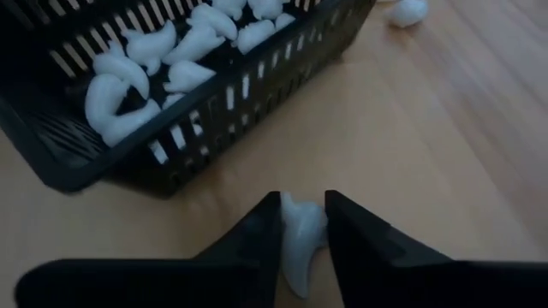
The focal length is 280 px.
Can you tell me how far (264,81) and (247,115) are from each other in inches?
0.61

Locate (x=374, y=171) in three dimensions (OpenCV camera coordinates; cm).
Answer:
(4.2, 0.7, 11.7)

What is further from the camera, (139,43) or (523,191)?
(139,43)

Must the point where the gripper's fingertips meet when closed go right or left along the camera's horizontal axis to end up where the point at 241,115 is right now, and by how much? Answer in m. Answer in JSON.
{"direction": "left", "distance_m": 0.023}

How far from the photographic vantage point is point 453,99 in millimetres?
138

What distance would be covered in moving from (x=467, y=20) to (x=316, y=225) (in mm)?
164

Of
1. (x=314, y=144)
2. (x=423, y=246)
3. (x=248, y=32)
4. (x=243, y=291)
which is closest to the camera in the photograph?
(x=243, y=291)

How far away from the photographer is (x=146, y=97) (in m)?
0.130

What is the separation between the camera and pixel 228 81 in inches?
3.22

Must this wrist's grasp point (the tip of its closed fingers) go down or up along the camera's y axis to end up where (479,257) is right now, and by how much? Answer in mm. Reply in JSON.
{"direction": "down", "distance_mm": 19}

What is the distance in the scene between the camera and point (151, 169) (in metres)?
0.084

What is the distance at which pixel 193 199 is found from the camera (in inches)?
4.34

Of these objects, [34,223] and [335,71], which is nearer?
[34,223]

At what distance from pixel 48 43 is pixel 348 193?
0.148 meters

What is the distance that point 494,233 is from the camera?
10.5 centimetres

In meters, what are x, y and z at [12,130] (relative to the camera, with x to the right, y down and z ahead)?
(-0.060, -0.006, 0.064)

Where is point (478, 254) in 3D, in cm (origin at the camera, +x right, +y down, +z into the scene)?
(7.4, 3.6, 10.1)

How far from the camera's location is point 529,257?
10.1cm

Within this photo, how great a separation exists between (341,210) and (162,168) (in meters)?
0.057

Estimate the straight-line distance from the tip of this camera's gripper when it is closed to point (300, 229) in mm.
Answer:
13

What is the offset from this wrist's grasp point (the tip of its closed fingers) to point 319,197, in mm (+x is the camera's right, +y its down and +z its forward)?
(7, -2, 2)

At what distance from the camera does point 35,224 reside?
4.11 inches

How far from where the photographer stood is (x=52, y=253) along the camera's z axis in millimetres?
99

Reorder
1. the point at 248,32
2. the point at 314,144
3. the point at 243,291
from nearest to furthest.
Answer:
the point at 243,291 → the point at 314,144 → the point at 248,32

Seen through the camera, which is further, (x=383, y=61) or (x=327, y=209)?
(x=383, y=61)

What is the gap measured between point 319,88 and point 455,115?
6.6 centimetres

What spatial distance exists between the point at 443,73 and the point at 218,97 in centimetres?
12.6
